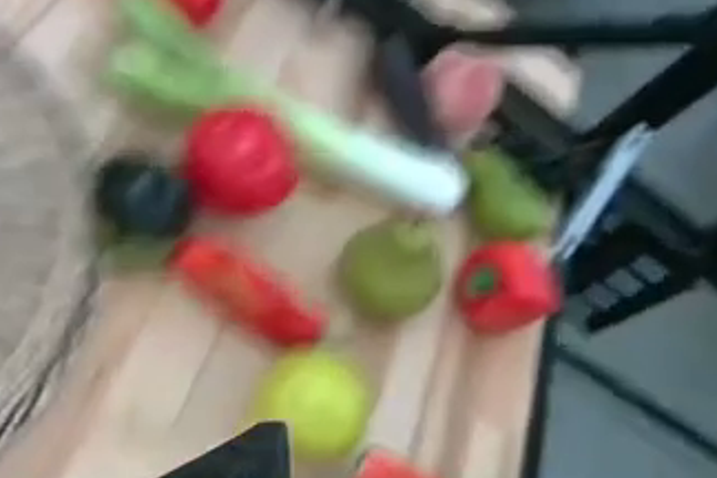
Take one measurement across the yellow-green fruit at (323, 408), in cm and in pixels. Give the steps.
Physical size ≈ 7.0 cm
Edges: (272, 370), (361, 436)
Apparent size = √((361 - 272)² + (436 - 370)²) = 111 px
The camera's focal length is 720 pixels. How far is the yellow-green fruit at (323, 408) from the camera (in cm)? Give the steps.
Distance = focal length · physical size / apparent size = 720 · 7.0 / 111 = 45.4 cm
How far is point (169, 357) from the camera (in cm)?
46.5
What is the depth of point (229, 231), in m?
0.53
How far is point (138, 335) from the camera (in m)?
0.46
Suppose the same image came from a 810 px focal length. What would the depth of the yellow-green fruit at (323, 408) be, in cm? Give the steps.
Distance = focal length · physical size / apparent size = 810 · 7.0 / 111 = 51.1 cm
